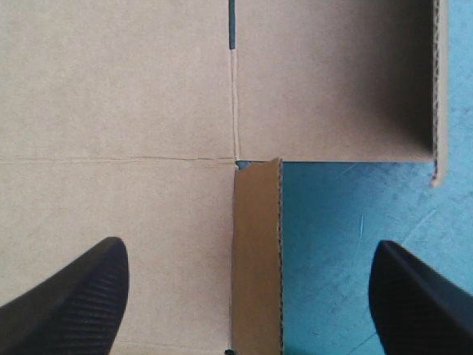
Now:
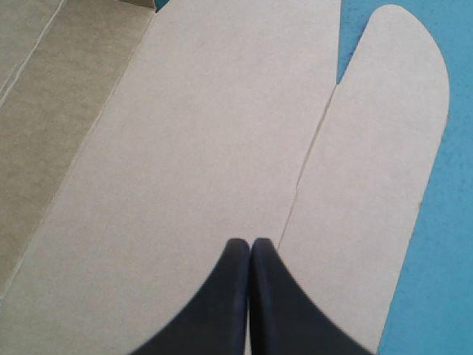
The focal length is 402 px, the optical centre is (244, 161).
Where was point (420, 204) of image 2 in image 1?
out of view
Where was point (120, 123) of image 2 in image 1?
[74, 243]
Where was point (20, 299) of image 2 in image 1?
out of view
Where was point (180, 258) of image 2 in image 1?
out of view
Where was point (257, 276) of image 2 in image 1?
on the gripper
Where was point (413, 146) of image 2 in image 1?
out of view
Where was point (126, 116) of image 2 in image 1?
[84, 233]
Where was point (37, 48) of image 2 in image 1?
out of view
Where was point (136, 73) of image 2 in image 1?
[104, 162]
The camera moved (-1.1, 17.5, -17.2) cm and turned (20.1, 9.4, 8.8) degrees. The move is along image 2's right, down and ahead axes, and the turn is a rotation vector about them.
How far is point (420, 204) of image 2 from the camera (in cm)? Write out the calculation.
In image 1: out of view, so can't triangulate
Depth ≈ 33.8 cm
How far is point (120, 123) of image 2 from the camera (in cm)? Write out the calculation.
In image 1: (74, 243)
Lens distortion: small
With the camera's turn undone = (74, 243) rotated by (-20.1, -9.4, -8.8) degrees = (-18, 467)
Shift in y = 467 − 123 = 344 px
Pixels from centre = 467 − 161 = 306 px
Depth = (focal length × move down − pixels from centre × move ahead) / shift = (402 × 17.5 − 306 × (-17.2)) / 344 = (7035 − (-5263.2)) / 344 = 12298.2 / 344 = 35.8 cm
